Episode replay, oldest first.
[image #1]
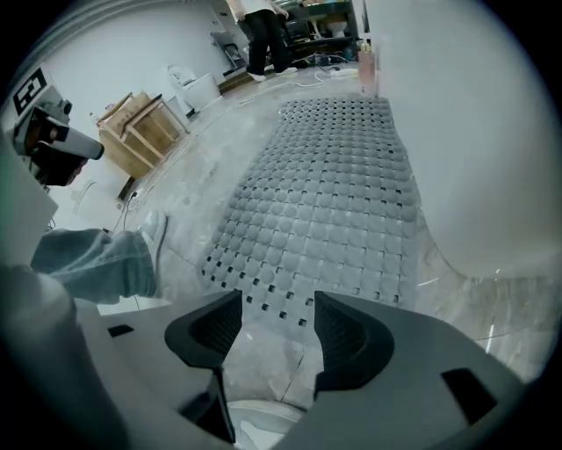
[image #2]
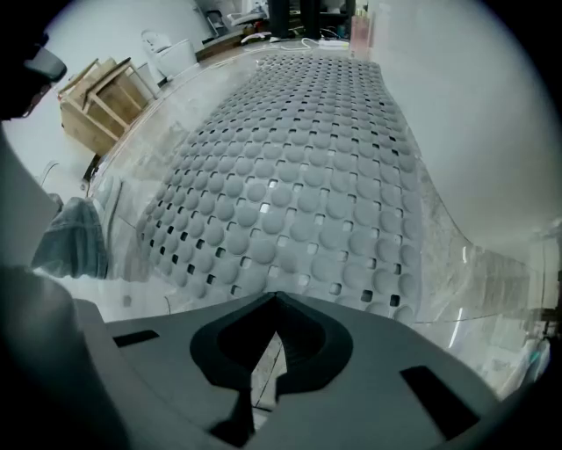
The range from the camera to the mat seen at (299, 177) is 6in.
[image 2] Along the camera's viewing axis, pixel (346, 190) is 5in out.
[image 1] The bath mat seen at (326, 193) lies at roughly 9in from the camera.
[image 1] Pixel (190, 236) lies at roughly 12in from the camera.
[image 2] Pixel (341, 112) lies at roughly 7in from the camera.
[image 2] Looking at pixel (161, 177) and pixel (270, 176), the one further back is pixel (161, 177).
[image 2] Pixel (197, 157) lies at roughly 7in from the camera.
